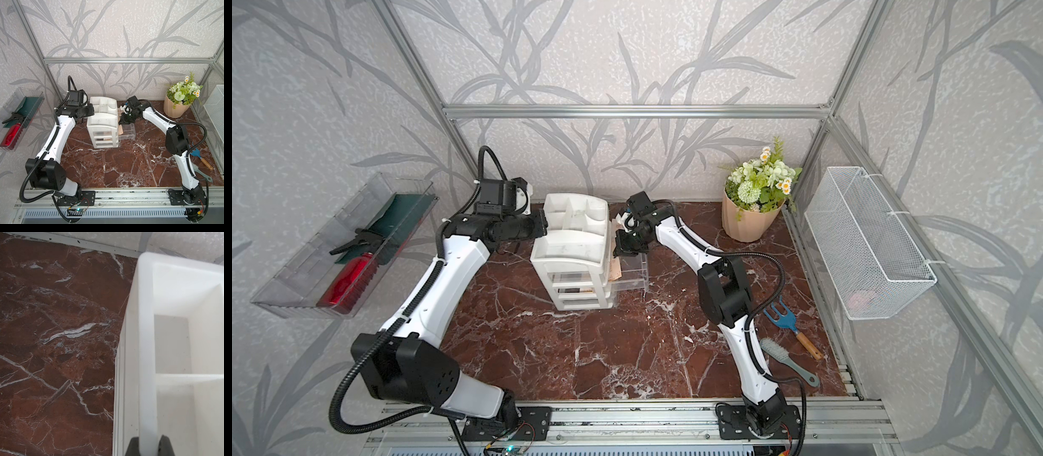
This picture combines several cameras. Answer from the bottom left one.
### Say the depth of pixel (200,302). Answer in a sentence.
Seen from the camera, pixel (200,302) lies at a depth of 132 mm.

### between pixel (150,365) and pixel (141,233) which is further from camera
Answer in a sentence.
In this photo, of pixel (150,365) and pixel (141,233), the more distant one is pixel (141,233).

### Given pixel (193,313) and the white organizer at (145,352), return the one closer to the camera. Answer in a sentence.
Looking at pixel (193,313) and the white organizer at (145,352), the camera sits closer to the white organizer at (145,352).

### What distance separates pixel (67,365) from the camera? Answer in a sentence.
Pixel (67,365) lies at roughly 355 mm from the camera.

